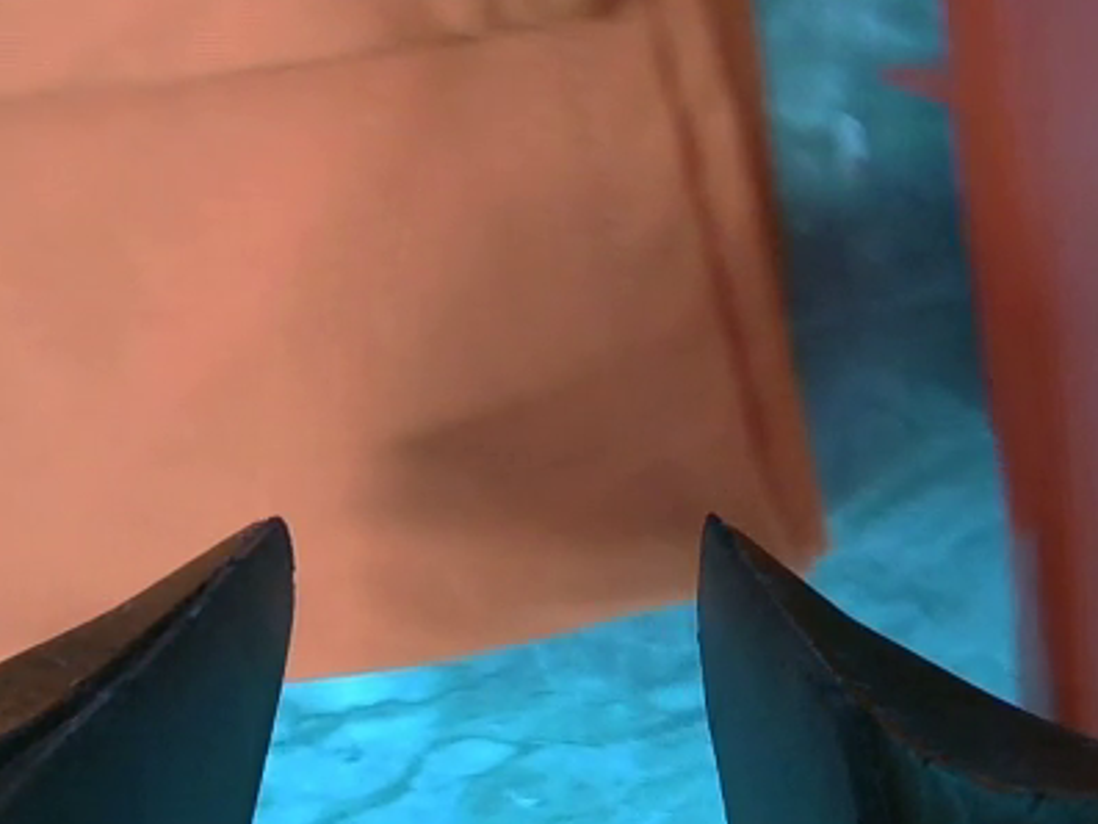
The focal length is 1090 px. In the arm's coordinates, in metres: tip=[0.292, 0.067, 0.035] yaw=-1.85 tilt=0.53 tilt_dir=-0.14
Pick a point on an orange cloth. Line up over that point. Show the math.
Orange cloth: pixel (153, 153)
Where the gripper would land: (511, 471)
Error right in the picture ~ -0.053 m
Error up in the picture ~ 0.050 m
Picture right, in the arm's axes = (cos(yaw), sin(yaw)) = (cos(-1.85), sin(-1.85)) = (-0.276, -0.961)
Picture up, in the arm's axes = (-sin(yaw), cos(yaw)) = (0.961, -0.276)
Move = error right * picture right + error up * picture up = -0.053 * (-0.276, -0.961) + 0.050 * (0.961, -0.276) = (0.063, 0.037) m
New position = tip + move = (0.292, 0.067) + (0.063, 0.037) = (0.355, 0.104) m
Length of the move = sqrt(0.063**2 + 0.037**2) = 0.073 m
Lined up to begin with (within 0.02 m)? 0.073 >= 0.02, so no
